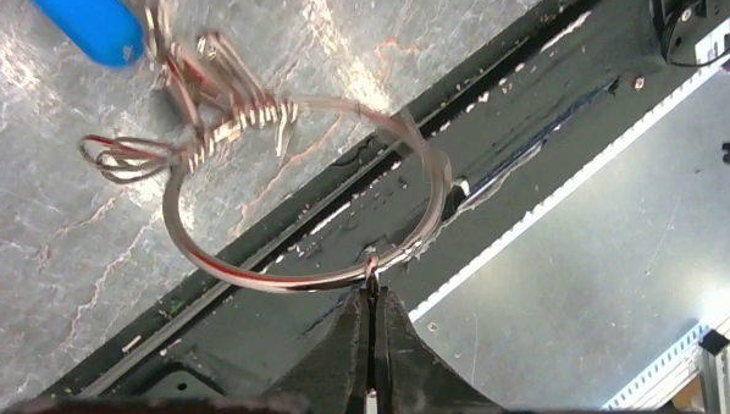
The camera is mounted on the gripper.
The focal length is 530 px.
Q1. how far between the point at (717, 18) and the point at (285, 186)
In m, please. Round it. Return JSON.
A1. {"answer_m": 0.35}

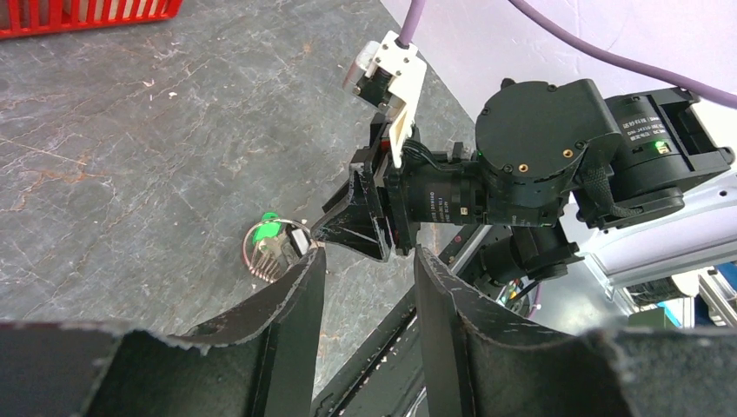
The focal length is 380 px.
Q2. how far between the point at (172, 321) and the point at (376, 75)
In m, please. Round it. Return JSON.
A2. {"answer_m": 0.27}

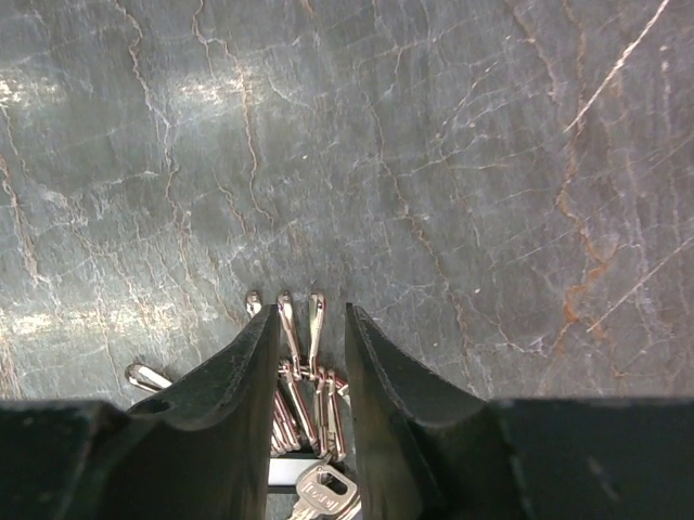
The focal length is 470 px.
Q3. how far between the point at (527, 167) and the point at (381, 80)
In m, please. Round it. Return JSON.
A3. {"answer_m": 0.07}

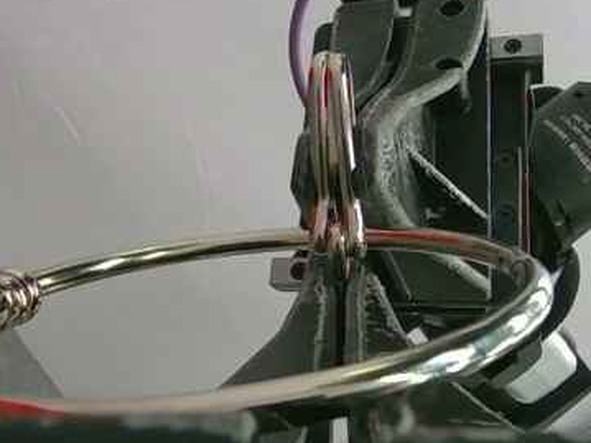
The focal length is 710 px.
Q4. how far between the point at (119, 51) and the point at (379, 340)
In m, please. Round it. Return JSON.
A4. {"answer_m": 0.79}

